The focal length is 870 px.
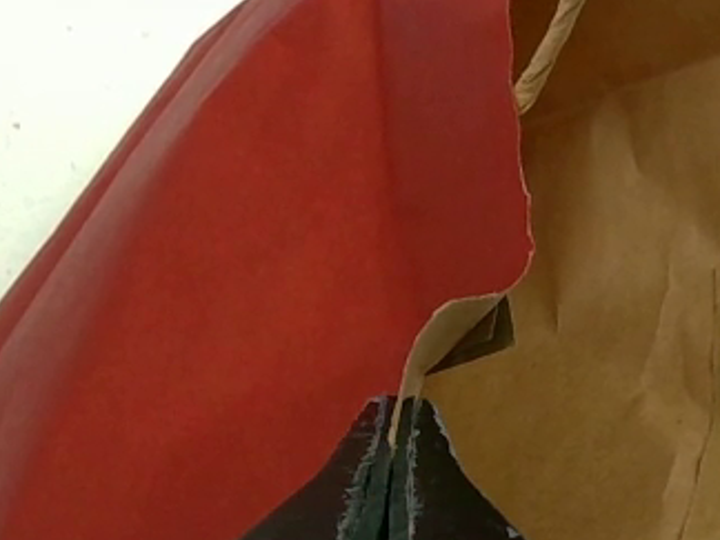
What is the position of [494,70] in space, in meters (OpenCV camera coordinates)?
(0.023, -0.034, 0.147)

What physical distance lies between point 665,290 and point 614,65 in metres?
0.089

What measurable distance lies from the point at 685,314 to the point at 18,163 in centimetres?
35.0

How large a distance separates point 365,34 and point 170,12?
0.411 metres

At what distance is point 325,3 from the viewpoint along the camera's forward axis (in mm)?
179

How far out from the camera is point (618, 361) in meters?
0.316

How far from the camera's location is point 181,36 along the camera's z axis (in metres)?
0.543

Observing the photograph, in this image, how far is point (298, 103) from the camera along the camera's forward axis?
18.0 cm

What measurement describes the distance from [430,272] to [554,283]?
19.2 cm

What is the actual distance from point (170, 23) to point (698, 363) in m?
0.392

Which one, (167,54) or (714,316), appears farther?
(167,54)

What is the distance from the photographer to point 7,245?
449 mm

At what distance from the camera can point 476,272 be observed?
0.494 feet

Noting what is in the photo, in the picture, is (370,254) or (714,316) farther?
(714,316)

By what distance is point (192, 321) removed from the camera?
0.177 m

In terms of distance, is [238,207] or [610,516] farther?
[610,516]

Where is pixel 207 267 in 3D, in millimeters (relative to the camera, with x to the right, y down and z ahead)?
(-30, 0, 178)

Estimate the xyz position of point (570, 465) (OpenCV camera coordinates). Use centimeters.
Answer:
(7.4, 6.9, 29.8)

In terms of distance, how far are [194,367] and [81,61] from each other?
15.65 inches

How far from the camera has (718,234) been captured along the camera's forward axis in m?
0.312

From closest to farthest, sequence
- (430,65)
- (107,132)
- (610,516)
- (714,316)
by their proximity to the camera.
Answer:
(430,65)
(610,516)
(714,316)
(107,132)

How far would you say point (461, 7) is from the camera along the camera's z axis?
0.509 feet

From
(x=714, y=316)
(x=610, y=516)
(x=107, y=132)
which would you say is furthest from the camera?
(x=107, y=132)
